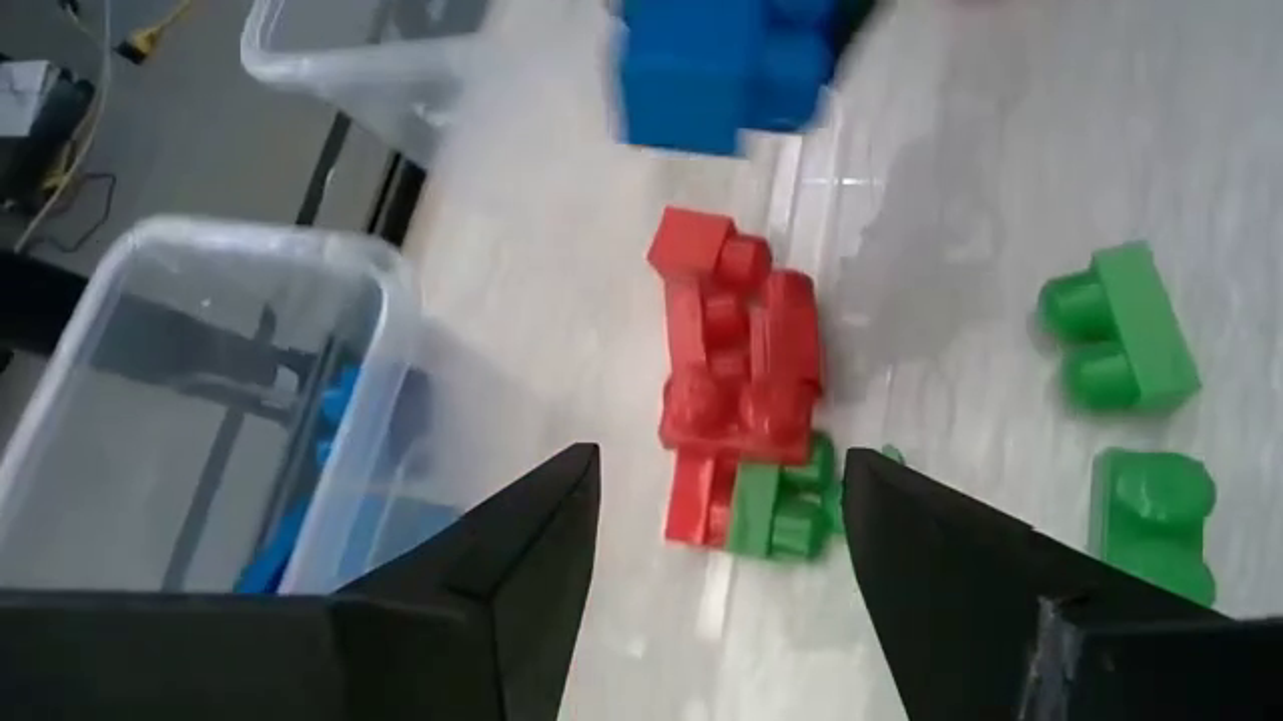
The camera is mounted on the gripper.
As the crow flies, the blue block at column 692, row 41 to the green block at column 1107, row 311 is 21.2 centimetres.
The longest visible dimension of the green block at column 1107, row 311 is 6.3 centimetres.
The range from the camera to the blue block at column 692, row 41 is 16.9 centimetres.
